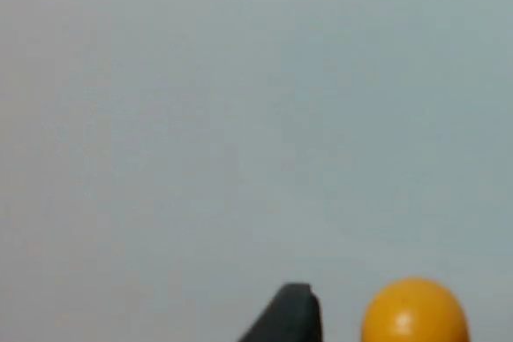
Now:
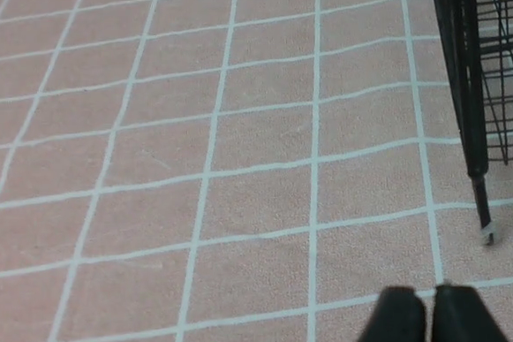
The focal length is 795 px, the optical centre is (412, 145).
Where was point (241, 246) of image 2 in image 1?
out of view
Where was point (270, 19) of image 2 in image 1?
out of view
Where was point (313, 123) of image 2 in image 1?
out of view
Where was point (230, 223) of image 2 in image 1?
out of view
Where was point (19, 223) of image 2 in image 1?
out of view
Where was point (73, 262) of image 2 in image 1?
out of view
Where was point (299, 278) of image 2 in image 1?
out of view
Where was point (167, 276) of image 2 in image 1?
out of view
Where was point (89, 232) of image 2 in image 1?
out of view
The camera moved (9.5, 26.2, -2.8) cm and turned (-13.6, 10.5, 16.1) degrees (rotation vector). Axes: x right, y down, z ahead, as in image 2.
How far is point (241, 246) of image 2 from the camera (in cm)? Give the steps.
Same point in image 1: out of view, so can't triangulate
Estimated depth ~ 34.9 cm
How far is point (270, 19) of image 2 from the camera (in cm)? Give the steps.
Same point in image 1: out of view, so can't triangulate
Estimated depth ~ 47.7 cm
